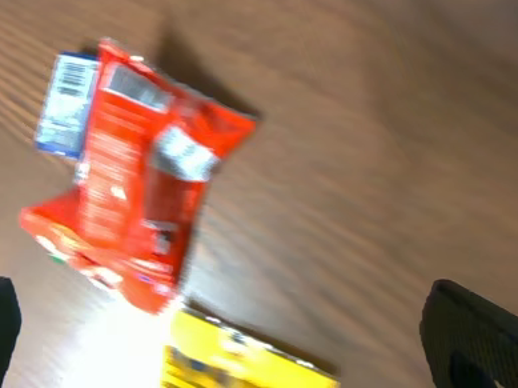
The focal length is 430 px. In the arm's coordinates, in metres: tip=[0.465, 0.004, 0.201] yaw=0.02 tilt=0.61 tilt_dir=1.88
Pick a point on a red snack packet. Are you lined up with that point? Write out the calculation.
Red snack packet: pixel (113, 227)
Going straight down, the gripper lands at: (273, 233)
Error right in the image ≈ -0.098 m
Error up in the image ≈ 0.005 m
Image right, in the arm's axes = (cos(yaw), sin(yaw)) = (cos(0.02), sin(0.02)) = (1.000, 0.020)
Image up, in the arm's axes = (-sin(yaw), cos(yaw)) = (-0.020, 1.000)
Move = error right · image right + error up · image up = -0.098 · (1.000, 0.020) + 0.005 · (-0.020, 1.000) = (-0.098, 0.003) m
Target = tip + move = (0.465, 0.004) + (-0.098, 0.003) = (0.367, 0.007) m
Distance to move = √((-0.098)² + 0.003²) = 0.098 m
Lined up (within 0.02 m)? 0.098 ≥ 0.02, so no
